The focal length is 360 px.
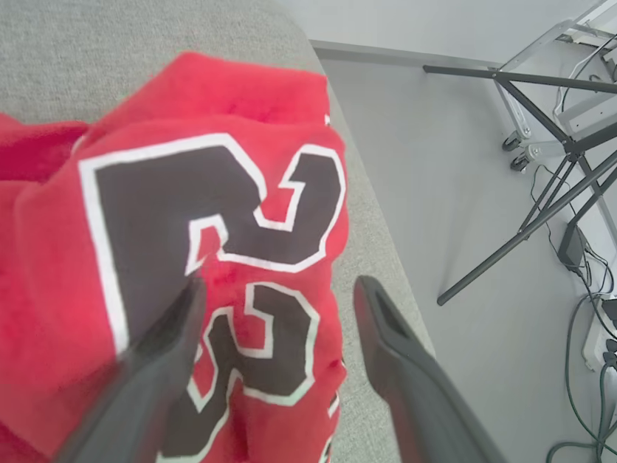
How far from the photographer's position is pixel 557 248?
1.39m

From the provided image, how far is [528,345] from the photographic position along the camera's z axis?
46.84 inches

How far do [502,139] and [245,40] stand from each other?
1278mm

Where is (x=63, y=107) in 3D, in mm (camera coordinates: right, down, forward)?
(-129, -66, 177)

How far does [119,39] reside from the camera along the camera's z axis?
212mm

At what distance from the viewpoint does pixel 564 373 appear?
1230 millimetres

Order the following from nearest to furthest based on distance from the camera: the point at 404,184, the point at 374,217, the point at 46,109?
the point at 46,109 → the point at 374,217 → the point at 404,184

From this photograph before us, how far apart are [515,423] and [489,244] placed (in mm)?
502

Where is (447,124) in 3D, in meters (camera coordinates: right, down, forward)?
(0.431, -0.335, 1.183)

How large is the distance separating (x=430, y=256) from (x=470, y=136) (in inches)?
17.90

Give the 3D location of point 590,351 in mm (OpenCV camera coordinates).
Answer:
(946, 404, 1315)

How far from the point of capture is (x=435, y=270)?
3.531ft

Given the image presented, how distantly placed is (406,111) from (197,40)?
3.009ft

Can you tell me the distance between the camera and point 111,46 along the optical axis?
8.15 inches

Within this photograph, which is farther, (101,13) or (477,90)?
(477,90)

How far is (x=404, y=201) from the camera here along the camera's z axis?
40.77 inches

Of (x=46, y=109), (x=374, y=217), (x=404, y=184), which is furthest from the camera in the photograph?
(x=404, y=184)

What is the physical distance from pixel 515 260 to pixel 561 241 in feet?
1.00

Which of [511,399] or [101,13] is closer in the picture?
[101,13]

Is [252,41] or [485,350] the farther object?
[485,350]

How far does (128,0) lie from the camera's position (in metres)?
0.23

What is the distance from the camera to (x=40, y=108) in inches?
6.69

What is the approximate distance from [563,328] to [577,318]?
0.348 ft
